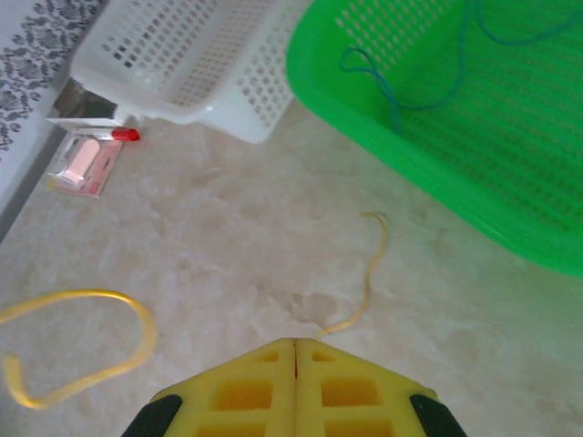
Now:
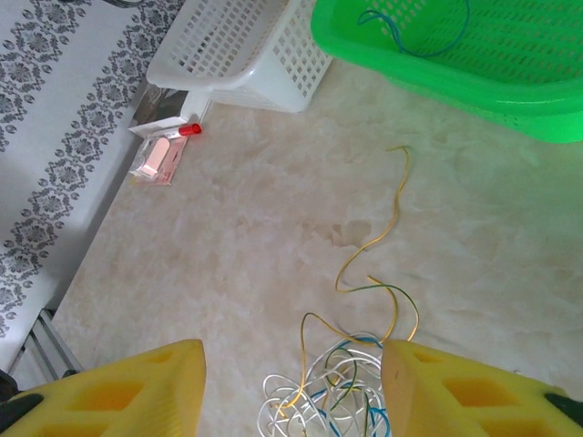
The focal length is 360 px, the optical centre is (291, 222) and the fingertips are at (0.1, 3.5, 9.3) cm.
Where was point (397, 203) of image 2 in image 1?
[368, 282]
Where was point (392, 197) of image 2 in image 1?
[363, 273]
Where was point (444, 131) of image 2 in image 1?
[425, 204]
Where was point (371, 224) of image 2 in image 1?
[337, 301]
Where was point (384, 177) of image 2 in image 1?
[355, 246]
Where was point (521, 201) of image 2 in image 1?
[505, 309]
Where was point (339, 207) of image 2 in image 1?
[301, 272]
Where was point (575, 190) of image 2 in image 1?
[563, 308]
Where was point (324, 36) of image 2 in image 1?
[301, 83]
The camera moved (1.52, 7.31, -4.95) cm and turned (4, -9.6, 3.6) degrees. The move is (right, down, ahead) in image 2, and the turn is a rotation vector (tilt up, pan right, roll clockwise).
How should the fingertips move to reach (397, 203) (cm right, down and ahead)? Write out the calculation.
Match in image 1: (368, 282)
Lens distortion: small
Corrected for the turn = (368, 282) rotated by (-4, 9.6, -3.6) degrees = (440, 305)
Shift in y = 305 − 203 = 102 px
Pixels from centre = 305 − 222 = 83 px
Depth = (focal length × move down − pixels from centre × move ahead) / shift = (360 × 7.31 − 83 × (-4.95)) / 102 = (2631.6 − (-410.85)) / 102 = 3042.45 / 102 = 29.8 cm
Right of the camera = (x − centre x) × depth / focal length = (397 − 291) × 29.8 / 360 = 8.8 cm
Down from the camera = (y − centre y) × depth / focal length = (203 − 222) × 29.8 / 360 = -1.6 cm
From the fingertips = (right, down, depth) − fingertips = (8.8, -1.6, 29.8) − (0.1, 3.5, 9.3) = (8.7, -5.1, 20.5) cm
Is that point where the fingertips would close? no
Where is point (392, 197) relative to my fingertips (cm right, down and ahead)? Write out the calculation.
Match in image 1: (363, 273)
Lens distortion: small
Corrected for the turn = (363, 273) rotated by (-4, 9.6, -3.6) degrees = (434, 295)
Shift in y = 295 − 197 = 98 px
Pixels from centre = 295 − 222 = 73 px
Depth = (focal length × move down − pixels from centre × move ahead) / shift = (360 × 7.31 − 73 × (-4.95)) / 98 = (2631.6 − (-361.35)) / 98 = 2992.95 / 98 = 30.5 cm
Right of the camera = (x − centre x) × depth / focal length = (392 − 291) × 30.5 / 360 = 8.6 cm
Down from the camera = (y − centre y) × depth / focal length = (197 − 222) × 30.5 / 360 = -2.1 cm
From the fingertips = (right, down, depth) − fingertips = (8.6, -2.1, 30.5) − (0.1, 3.5, 9.3) = (8.5, -5.6, 21.2) cm
Is that point where the fingertips would close? no
